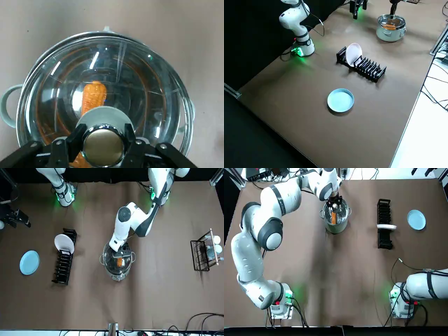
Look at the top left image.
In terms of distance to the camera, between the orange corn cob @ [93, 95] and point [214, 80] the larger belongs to point [214, 80].
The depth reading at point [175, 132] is 20.7 centimetres.
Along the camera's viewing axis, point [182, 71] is 34.5 centimetres out.
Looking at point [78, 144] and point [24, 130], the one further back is point [24, 130].
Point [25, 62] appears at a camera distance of 31.4 centimetres.
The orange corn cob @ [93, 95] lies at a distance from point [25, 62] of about 19.2 centimetres.
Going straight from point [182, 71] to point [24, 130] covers 35.4 centimetres.
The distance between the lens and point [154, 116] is 24.3 centimetres.
